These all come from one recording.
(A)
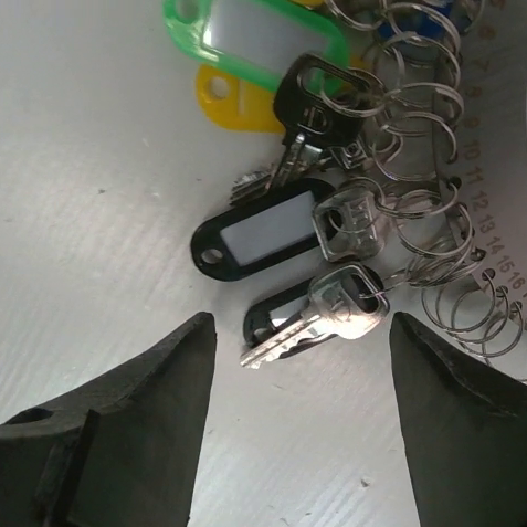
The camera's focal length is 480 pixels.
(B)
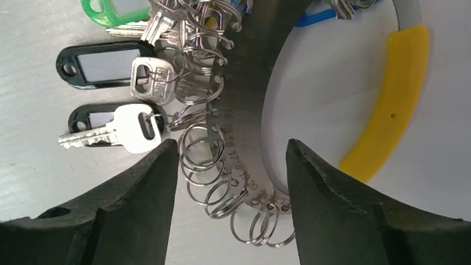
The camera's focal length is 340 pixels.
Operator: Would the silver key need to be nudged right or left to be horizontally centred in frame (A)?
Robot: Left
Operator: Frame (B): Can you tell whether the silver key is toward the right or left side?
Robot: Left
